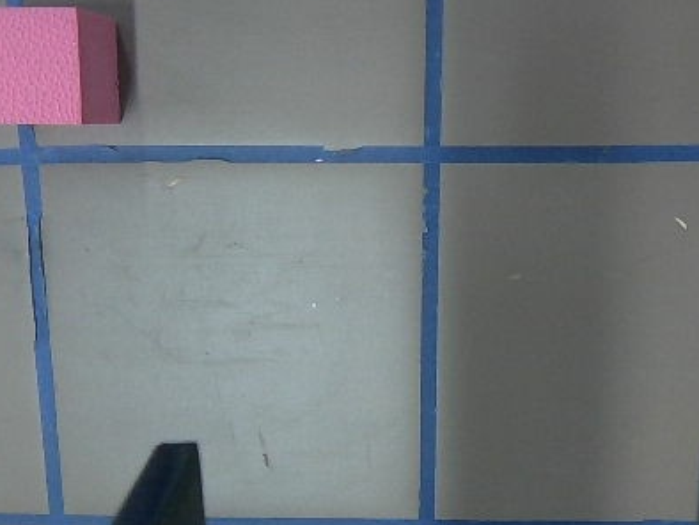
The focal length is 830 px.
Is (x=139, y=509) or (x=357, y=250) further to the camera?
(x=357, y=250)

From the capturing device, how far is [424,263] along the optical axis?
1.632 ft

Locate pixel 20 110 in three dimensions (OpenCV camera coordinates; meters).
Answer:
(-0.169, -0.078, 0.435)

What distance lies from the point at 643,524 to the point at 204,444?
283 millimetres

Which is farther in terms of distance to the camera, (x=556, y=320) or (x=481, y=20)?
(x=556, y=320)

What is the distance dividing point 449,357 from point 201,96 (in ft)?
0.706

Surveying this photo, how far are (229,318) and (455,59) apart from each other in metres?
0.206

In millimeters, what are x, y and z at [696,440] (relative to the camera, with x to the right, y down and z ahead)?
(216, 111, 507)

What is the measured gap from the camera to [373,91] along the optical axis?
47.8 cm

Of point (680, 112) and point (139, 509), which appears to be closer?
point (139, 509)

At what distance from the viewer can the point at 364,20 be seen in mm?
471

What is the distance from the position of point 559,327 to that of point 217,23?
270mm

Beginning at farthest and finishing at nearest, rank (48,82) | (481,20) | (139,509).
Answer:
(481,20) > (48,82) > (139,509)

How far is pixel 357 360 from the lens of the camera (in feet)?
1.684

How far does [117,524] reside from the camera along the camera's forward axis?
0.384ft

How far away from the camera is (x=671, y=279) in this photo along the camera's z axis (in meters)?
0.487

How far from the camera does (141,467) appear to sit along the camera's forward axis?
0.539 m

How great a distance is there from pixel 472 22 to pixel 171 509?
39.4 cm

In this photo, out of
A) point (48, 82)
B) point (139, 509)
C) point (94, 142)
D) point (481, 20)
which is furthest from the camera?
point (94, 142)

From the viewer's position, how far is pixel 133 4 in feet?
1.570

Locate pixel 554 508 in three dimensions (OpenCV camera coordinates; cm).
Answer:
(13.0, 15.6, 52.3)

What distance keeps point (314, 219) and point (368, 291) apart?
55mm

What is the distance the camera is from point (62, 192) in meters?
0.505
